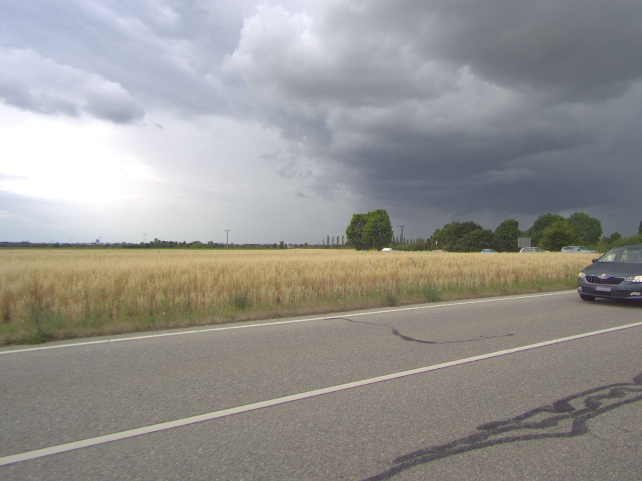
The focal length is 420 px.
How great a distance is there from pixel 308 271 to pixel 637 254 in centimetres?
855

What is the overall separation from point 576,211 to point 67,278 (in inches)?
3370

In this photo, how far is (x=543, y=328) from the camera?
272 inches

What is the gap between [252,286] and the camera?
10129 mm

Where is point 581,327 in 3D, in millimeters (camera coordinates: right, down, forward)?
(4470, 1431, 7074)

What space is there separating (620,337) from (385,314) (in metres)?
3.88

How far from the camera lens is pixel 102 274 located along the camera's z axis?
8904 millimetres

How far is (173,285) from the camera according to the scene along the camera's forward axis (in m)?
9.25

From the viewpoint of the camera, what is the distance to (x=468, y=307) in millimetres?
9183

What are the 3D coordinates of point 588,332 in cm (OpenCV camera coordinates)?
(430, 142, 660)

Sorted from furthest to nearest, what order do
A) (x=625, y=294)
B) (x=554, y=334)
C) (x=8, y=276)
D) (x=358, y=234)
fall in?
(x=358, y=234) → (x=625, y=294) → (x=8, y=276) → (x=554, y=334)

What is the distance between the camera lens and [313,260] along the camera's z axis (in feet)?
39.3

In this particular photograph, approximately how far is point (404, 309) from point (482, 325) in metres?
1.98

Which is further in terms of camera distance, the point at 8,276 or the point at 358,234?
the point at 358,234

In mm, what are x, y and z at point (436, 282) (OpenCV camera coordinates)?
(3378, 1171, 12145)

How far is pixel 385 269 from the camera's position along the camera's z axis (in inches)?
483

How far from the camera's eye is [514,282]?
13218mm

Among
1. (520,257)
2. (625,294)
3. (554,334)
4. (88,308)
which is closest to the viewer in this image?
(554,334)

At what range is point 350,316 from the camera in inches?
326

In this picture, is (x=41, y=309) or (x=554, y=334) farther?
(x=41, y=309)

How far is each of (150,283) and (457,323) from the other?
6304 millimetres

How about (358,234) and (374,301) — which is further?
(358,234)

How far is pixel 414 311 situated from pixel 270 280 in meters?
3.57
